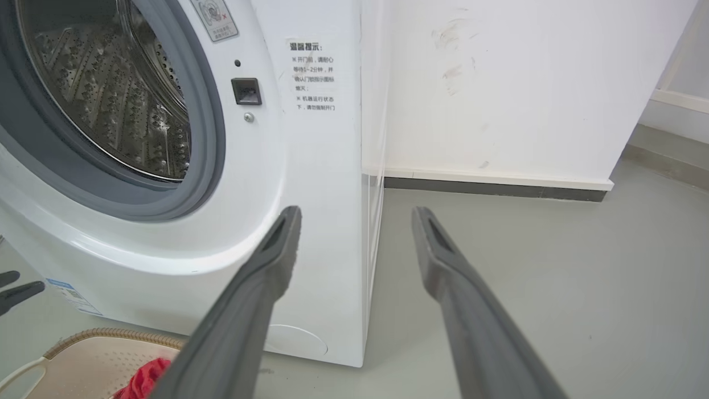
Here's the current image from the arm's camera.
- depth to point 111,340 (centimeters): 40.5
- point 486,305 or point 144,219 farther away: point 144,219
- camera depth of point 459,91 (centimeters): 74.0
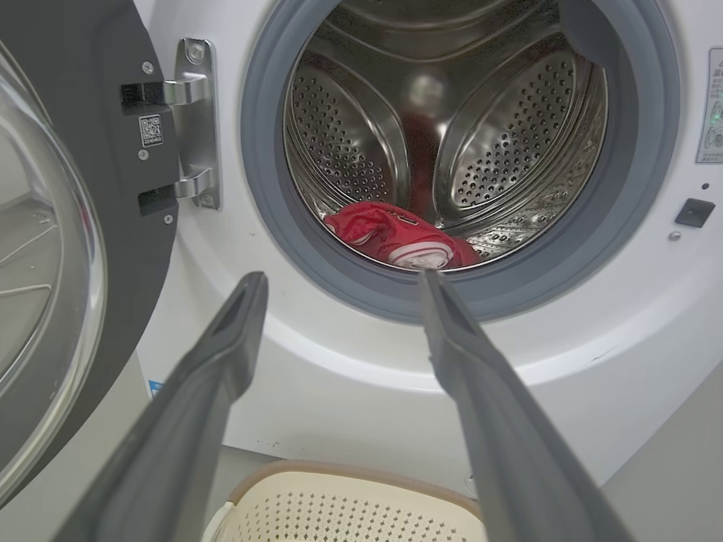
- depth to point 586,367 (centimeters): 38.0
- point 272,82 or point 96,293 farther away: point 272,82
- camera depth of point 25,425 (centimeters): 20.7
